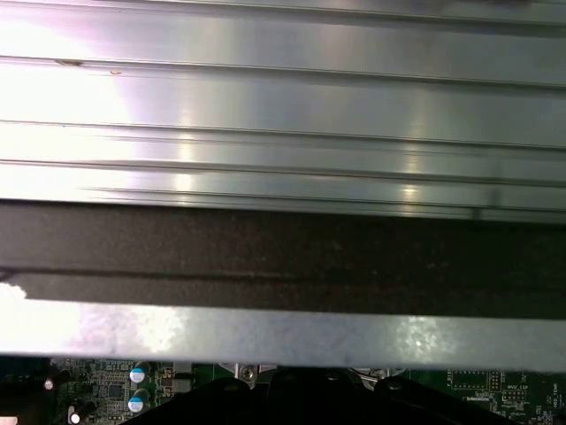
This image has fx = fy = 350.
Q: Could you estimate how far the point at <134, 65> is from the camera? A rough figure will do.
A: roughly 217 millimeters
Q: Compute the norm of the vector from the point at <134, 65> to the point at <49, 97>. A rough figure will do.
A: roughly 57 millimeters
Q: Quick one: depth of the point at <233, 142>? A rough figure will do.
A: roughly 227 millimeters
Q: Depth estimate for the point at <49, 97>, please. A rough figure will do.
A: roughly 216 millimeters
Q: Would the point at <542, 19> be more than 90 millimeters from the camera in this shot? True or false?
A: true
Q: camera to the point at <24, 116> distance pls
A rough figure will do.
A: roughly 216 millimeters
